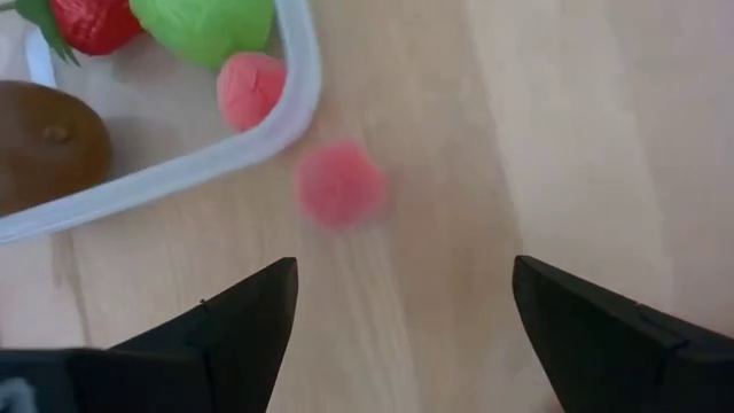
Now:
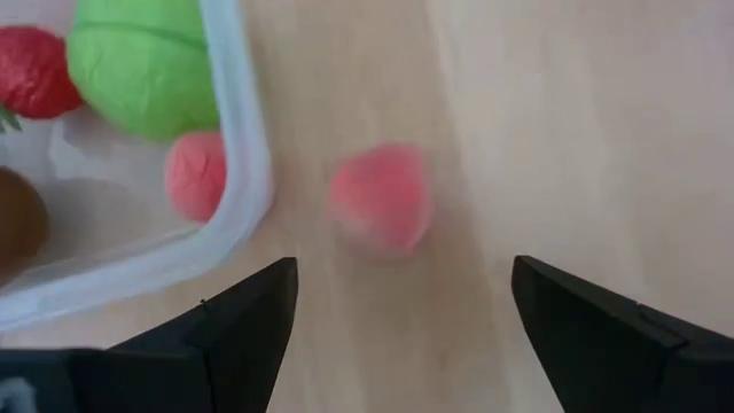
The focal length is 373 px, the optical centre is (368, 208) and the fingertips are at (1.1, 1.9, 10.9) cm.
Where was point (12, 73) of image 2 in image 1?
[74, 6]
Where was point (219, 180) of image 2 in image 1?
[269, 93]
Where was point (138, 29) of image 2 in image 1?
out of view
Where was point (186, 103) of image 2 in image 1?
[238, 24]
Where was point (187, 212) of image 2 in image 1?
[240, 124]
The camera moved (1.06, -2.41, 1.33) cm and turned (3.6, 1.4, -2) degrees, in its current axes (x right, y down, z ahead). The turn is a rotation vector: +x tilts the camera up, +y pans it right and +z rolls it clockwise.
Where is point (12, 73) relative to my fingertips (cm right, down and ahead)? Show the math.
Same point in image 1: (74, 6)
Lens distortion: small
Without the rotation = (74, 6) rotated by (-3.6, -1.4, 2) degrees = (76, 22)
Shift in x = 76 - 12 = 64 px
Pixels from centre = 76 - 368 = -292 px
Depth = (focal length × move right - pixels from centre × move ahead) / shift = (373 × 1.06 - (-292) × 1.33) / 64 = (395.38 - (-388.36)) / 64 = 783.74 / 64 = 12.2 cm
Right of the camera ≈ -11.8 cm
Down from the camera ≈ -4.5 cm
From the fingertips = (right, down, depth) - fingertips = (-11.8, -4.5, 12.2) - (1.1, 1.9, 10.9) = (-12.9, -6.4, 1.3) cm
Between the fingers? no
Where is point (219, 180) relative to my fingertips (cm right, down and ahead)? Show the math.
Same point in image 1: (269, 93)
Lens distortion: small
Without the rotation = (269, 93) rotated by (-3.6, -1.4, 2) degrees = (265, 114)
Shift in y = 114 - 180 = -66 px
Pixels from centre = 114 - 208 = -94 px
Depth = (focal length × move down - pixels from centre × move ahead) / shift = (373 × (-2.41) - (-94) × 1.33) / (-66) = (-898.93 - (-125.02)) / (-66) = -773.91 / (-66) = 11.7 cm
Right of the camera = (x - centre x) × depth / focal length = (219 - 368) × 11.7 / 373 = -4.7 cm
Down from the camera = (y - centre y) × depth / focal length = (180 - 208) × 11.7 / 373 = -0.9 cm
From the fingertips = (right, down, depth) - fingertips = (-4.7, -0.9, 11.7) - (1.1, 1.9, 10.9) = (-5.8, -2.8, 0.8) cm
Between the fingers? no
